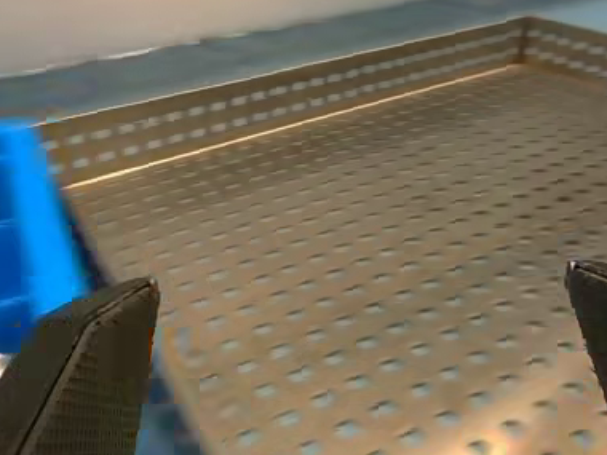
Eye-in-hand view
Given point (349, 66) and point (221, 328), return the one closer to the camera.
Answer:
point (221, 328)
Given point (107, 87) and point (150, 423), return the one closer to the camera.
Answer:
point (150, 423)
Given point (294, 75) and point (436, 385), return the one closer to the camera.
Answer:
point (436, 385)
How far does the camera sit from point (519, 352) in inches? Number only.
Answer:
9.6
